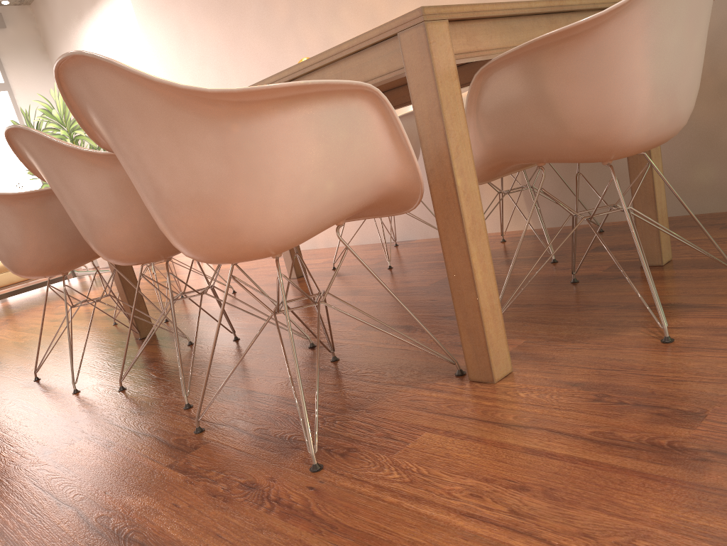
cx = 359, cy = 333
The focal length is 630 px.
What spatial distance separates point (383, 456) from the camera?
124 centimetres

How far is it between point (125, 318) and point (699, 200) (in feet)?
9.82

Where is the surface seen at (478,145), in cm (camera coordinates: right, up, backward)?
(30, 48, -158)

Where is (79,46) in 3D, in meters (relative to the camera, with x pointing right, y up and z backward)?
(-3.39, 3.49, -7.61)

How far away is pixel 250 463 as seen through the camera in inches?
53.4

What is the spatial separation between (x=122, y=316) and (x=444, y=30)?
9.75ft

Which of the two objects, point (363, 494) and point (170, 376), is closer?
point (363, 494)

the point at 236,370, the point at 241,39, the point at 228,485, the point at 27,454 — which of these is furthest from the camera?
the point at 241,39

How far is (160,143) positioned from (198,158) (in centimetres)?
8

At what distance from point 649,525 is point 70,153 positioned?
1.59 meters

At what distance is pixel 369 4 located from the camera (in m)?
3.44

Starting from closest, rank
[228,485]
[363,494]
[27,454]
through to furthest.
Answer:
[363,494] → [228,485] → [27,454]

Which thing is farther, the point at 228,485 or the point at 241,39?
the point at 241,39

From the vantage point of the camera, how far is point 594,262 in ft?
7.47

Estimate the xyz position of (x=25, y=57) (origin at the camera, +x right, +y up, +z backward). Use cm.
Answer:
(-435, 360, -819)

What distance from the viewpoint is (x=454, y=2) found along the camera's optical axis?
3076 millimetres

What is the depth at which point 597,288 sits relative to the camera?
6.46 ft

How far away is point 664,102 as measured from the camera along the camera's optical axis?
1.39 metres

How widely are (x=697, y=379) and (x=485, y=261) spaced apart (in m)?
0.49

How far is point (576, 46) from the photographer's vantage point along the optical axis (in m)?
1.33

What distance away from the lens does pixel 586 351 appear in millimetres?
1502

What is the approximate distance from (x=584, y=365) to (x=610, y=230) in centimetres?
152

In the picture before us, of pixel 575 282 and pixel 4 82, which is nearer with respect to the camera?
pixel 575 282
